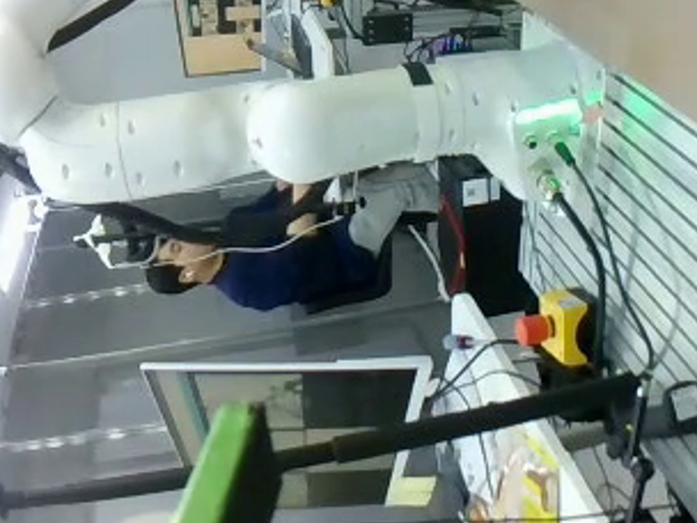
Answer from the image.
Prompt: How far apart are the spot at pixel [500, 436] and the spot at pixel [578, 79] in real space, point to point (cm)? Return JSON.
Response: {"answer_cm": 45.8}

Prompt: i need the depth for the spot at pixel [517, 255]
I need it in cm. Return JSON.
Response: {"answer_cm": 245.3}

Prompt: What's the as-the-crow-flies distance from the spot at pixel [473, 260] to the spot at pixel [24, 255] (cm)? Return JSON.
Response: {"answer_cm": 260.3}

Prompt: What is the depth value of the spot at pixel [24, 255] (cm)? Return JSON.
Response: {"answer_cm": 404.3}

